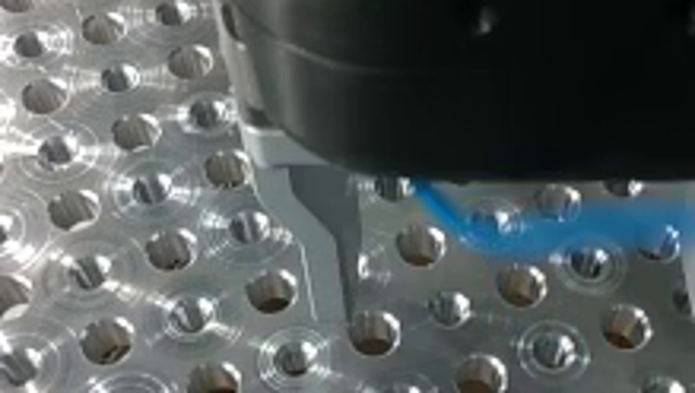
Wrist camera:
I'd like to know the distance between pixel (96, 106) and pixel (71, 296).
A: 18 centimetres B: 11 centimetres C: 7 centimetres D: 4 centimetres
D
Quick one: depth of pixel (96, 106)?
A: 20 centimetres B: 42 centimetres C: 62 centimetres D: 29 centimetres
A
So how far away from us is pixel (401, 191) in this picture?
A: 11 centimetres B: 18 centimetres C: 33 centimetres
B
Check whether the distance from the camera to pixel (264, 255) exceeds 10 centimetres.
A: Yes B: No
A
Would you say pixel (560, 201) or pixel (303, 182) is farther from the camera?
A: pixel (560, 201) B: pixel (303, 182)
A
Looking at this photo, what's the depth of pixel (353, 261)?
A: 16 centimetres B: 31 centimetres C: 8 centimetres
A
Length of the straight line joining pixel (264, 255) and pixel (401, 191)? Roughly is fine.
3 centimetres
